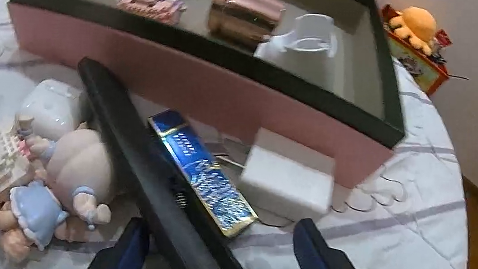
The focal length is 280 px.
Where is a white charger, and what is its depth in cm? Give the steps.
Position in the image: (286, 180)
Edge pixels: (270, 223), (304, 145)
Size in pixels = √((304 - 270)² + (223 - 145)²) = 85 px
Actual size ≈ 4.7 cm
Depth = focal length × actual size / size in pixels = 280 × 4.7 / 85 = 15.5 cm
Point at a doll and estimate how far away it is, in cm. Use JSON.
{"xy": [76, 169], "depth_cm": 10.8}
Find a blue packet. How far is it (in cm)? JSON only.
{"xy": [203, 173], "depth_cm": 14.1}
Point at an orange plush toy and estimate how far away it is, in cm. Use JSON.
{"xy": [418, 21], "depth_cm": 69.5}
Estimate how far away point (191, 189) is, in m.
0.136
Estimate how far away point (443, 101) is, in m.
1.001
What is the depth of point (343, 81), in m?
0.228
